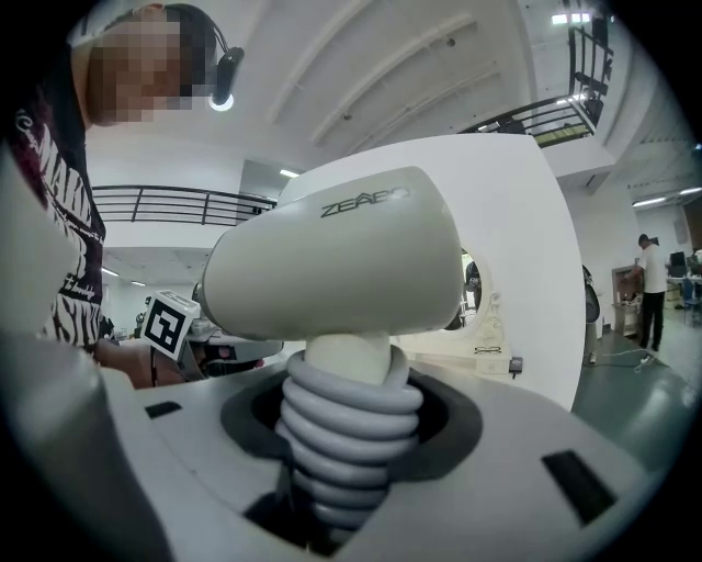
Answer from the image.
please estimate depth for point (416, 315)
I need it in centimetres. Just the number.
6.6
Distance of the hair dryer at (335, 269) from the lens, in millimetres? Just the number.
63
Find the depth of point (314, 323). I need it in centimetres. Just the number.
7.2
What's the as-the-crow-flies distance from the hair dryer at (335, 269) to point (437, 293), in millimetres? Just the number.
41
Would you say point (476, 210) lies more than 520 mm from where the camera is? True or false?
True
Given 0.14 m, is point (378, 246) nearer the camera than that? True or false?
True
